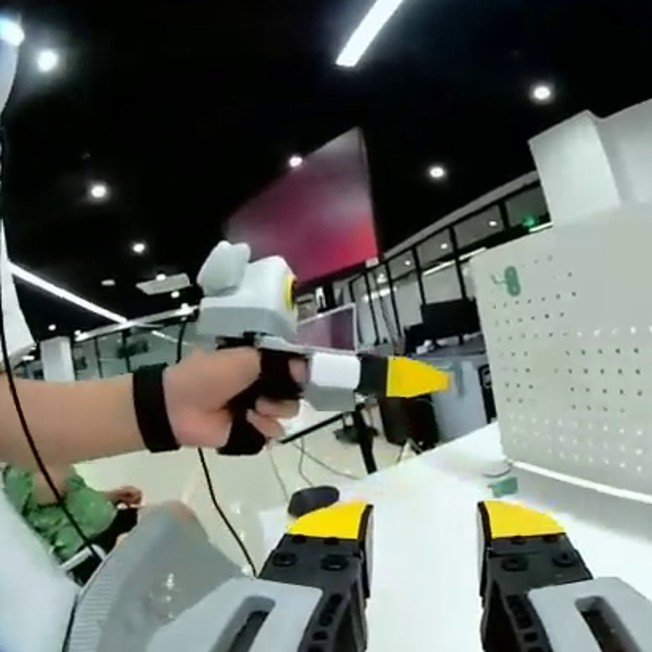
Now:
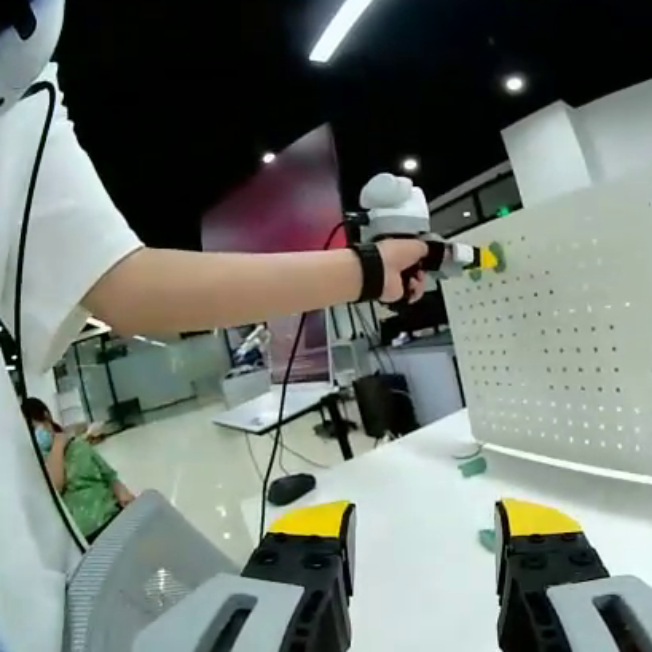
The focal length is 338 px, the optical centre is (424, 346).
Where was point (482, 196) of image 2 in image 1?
[509, 205]
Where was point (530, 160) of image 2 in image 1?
[557, 170]
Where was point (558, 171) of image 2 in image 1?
[585, 182]
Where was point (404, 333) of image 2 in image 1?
[428, 341]
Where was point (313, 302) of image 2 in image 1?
moved
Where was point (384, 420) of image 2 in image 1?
[405, 426]
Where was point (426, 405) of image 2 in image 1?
[449, 414]
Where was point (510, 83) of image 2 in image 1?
[537, 92]
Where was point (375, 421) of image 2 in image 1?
[395, 427]
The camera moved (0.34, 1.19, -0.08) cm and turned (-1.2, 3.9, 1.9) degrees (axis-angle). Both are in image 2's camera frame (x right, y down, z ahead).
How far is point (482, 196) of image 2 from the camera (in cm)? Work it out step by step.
In image 1: (509, 205)
Lens distortion: too large to triangulate
Depth ≈ 391.6 cm
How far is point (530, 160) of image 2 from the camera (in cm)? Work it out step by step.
In image 1: (557, 170)
Lens distortion: too large to triangulate
Depth ≈ 252.7 cm
